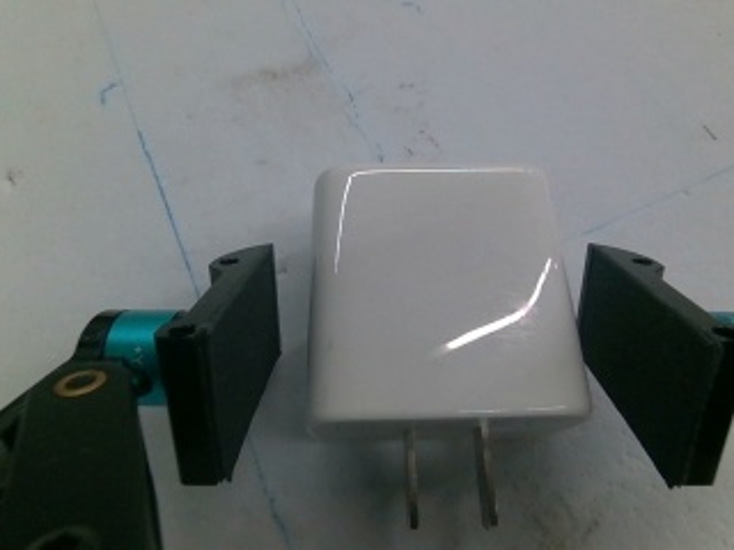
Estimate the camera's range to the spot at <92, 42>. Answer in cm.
15.0cm.
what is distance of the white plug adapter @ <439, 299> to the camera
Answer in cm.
7.7cm.
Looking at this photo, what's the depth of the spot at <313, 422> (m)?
0.083m.
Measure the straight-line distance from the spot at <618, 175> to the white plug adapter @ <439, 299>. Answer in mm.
84mm.
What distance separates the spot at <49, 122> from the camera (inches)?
5.4in.
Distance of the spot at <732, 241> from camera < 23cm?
Yes.
